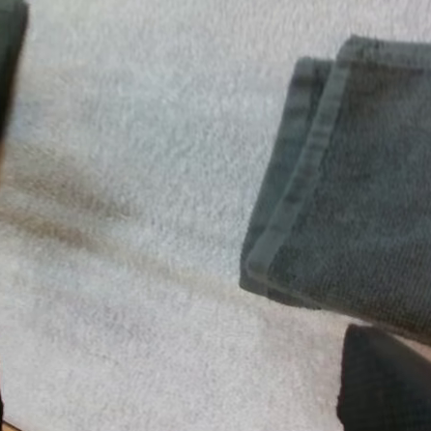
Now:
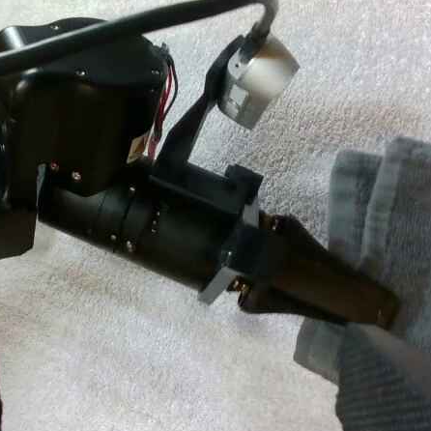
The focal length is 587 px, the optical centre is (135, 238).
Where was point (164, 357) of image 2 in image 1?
[119, 297]
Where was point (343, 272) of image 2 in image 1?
moved
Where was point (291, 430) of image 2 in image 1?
[248, 362]
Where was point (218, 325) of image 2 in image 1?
[172, 262]
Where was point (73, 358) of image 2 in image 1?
[27, 304]
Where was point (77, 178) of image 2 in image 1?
moved
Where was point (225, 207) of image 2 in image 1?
moved
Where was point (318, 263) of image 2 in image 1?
moved
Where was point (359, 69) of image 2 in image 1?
out of view
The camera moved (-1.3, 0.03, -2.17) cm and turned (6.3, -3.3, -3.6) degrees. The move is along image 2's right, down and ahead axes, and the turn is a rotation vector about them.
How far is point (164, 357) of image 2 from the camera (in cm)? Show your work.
In image 1: (119, 297)
Lens distortion: small
Without the rotation = (119, 297) rotated by (-6.3, 3.3, 3.6) degrees = (147, 363)
Shift in x = 147 − 164 = -17 px
Pixels from centre = 147 − 135 = 12 px
Depth = (focal length × move right − pixels from centre × move ahead) ÷ shift = (587 × (-1.3) − 12 × (-2.17)) ÷ (-17) = (-763.1 − (-26.04)) ÷ (-17) = -737.06 ÷ (-17) = 43.4 cm
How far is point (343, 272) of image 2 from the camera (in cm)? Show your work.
In image 1: it moved, so can't triangulate
Depth ≈ 27.9 cm
